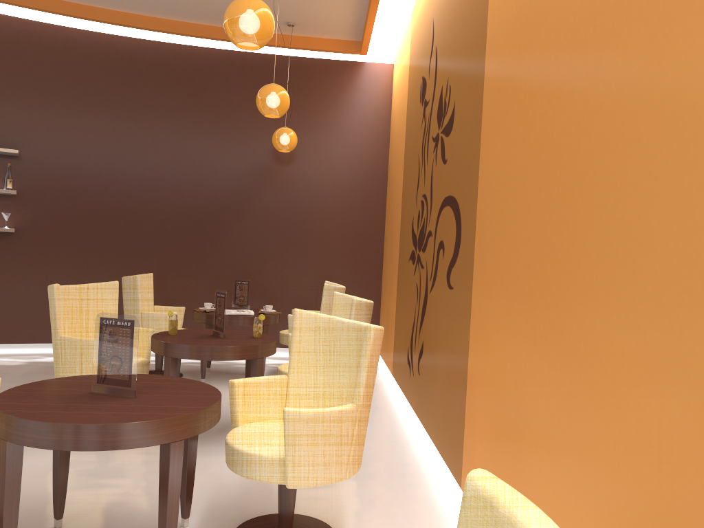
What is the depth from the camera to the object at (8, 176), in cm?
679.1
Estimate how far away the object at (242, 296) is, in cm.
629.5
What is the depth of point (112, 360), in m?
2.487
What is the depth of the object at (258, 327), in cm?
442.8
